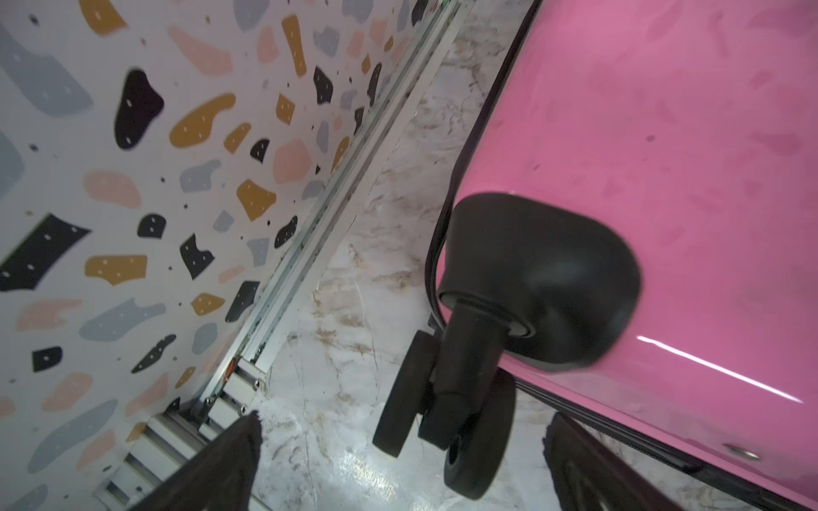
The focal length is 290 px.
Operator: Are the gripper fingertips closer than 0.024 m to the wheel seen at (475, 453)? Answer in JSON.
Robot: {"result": false}
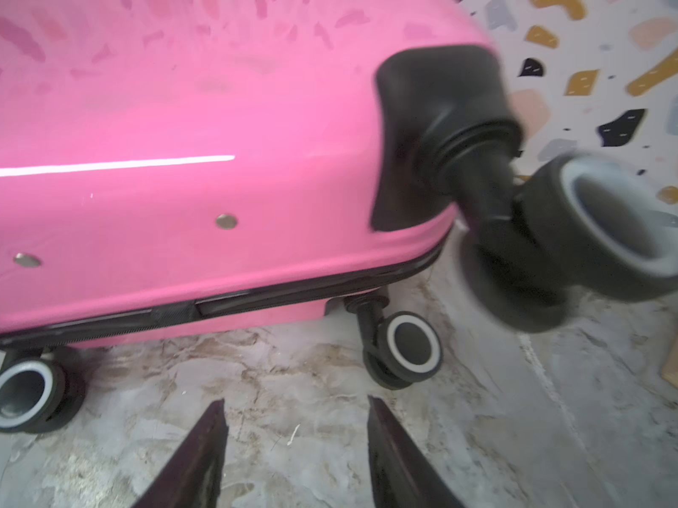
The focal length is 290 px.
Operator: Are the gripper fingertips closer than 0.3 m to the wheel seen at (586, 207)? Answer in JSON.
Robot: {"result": true}
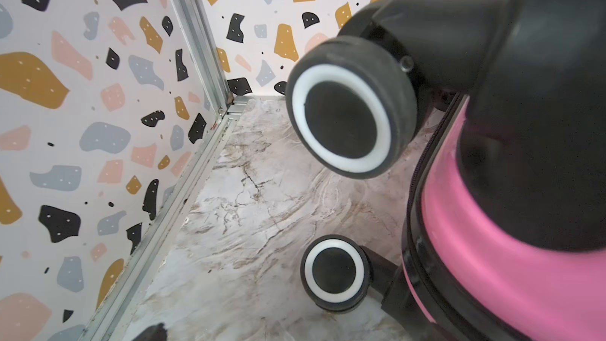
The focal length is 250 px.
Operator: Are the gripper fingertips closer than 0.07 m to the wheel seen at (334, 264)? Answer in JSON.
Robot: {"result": false}
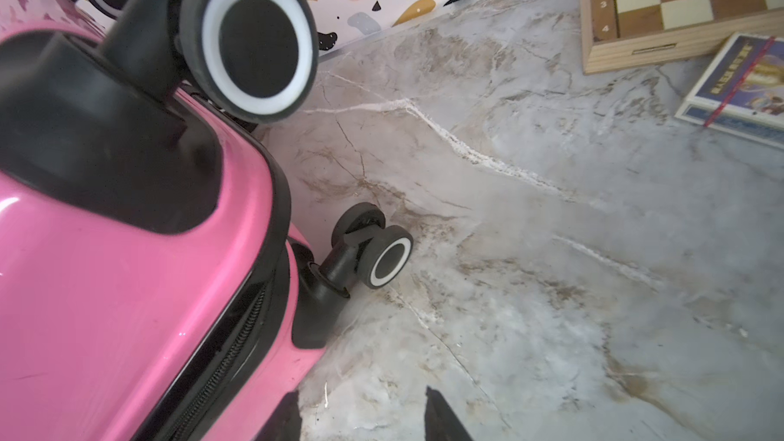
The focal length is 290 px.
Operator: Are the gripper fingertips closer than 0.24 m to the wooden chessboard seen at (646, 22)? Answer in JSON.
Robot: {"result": false}
